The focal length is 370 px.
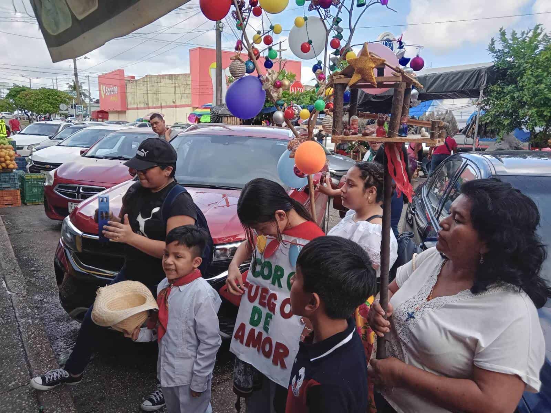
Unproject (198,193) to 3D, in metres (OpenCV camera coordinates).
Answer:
(-0.74, -0.12, 3.60)

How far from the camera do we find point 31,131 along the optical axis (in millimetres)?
16594

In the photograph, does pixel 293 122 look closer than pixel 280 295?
No

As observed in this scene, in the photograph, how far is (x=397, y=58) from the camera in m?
2.07

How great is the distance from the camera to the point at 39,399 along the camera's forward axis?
101 inches

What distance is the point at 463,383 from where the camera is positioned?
1239 mm

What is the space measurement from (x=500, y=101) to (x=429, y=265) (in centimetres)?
926

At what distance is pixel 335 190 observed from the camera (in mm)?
3193

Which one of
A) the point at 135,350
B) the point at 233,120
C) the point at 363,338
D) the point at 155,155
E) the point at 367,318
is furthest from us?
the point at 233,120

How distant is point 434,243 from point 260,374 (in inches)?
63.0

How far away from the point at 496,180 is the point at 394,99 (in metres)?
0.49

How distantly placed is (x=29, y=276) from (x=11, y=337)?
159cm

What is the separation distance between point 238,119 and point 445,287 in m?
9.28

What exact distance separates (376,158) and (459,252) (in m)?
2.59

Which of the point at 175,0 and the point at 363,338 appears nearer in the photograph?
the point at 175,0

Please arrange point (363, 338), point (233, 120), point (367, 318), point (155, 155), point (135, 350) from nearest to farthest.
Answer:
1. point (367, 318)
2. point (363, 338)
3. point (155, 155)
4. point (135, 350)
5. point (233, 120)

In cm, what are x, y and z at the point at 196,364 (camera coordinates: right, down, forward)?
(-44, 89, 211)

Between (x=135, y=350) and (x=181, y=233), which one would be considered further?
(x=135, y=350)

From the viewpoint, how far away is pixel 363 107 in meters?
9.18

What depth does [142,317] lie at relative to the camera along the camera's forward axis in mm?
2186

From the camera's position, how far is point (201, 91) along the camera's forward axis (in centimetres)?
3553

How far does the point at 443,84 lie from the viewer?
31.1 ft

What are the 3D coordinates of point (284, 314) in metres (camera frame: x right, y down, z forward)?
(0.05, 0.51, 1.78)
